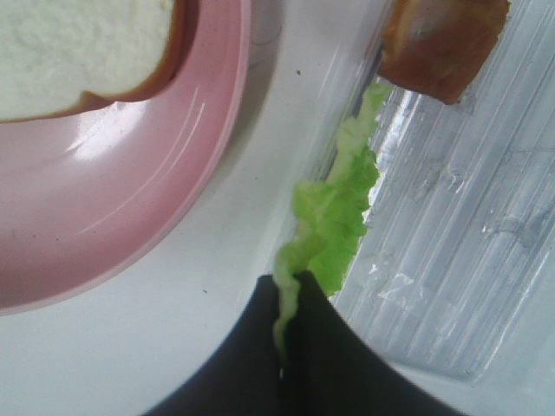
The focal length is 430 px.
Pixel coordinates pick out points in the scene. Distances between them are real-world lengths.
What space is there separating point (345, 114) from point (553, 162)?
0.306 ft

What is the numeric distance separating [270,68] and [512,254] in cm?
13.7

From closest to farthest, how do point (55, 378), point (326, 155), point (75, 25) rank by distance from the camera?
1. point (75, 25)
2. point (326, 155)
3. point (55, 378)

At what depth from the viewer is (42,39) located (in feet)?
0.444

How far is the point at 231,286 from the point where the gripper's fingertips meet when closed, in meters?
0.077

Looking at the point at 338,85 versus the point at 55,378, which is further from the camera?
the point at 55,378

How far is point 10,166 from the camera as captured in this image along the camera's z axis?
17.0 centimetres

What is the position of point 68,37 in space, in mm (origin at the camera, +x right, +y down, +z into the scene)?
(-65, -48, 136)

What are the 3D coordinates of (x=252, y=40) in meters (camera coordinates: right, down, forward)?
(-0.009, -0.058, 0.165)

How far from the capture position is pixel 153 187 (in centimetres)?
16.7

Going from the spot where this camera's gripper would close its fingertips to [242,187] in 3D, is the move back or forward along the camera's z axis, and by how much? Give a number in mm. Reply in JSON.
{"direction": "forward", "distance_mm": 61}

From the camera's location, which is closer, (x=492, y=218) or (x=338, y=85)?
(x=338, y=85)

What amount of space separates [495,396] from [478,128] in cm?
13.8

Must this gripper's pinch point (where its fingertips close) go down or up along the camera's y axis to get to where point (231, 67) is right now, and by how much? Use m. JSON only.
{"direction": "up", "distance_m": 0.073}

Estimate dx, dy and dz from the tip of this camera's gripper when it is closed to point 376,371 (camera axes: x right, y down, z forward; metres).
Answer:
(0.016, -0.002, -0.048)

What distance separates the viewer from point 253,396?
65mm

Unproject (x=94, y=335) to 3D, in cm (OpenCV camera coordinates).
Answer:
(-8.2, 6.4, 19.7)

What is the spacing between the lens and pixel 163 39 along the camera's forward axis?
14.0 centimetres

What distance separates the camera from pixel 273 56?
167 millimetres

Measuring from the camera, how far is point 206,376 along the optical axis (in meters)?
0.072

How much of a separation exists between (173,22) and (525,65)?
13.7 cm

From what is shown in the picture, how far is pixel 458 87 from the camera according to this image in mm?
167

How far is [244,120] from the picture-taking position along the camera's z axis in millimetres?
173

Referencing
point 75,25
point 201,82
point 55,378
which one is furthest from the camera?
point 55,378

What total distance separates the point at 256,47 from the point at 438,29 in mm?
67

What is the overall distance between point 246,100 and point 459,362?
0.532ft
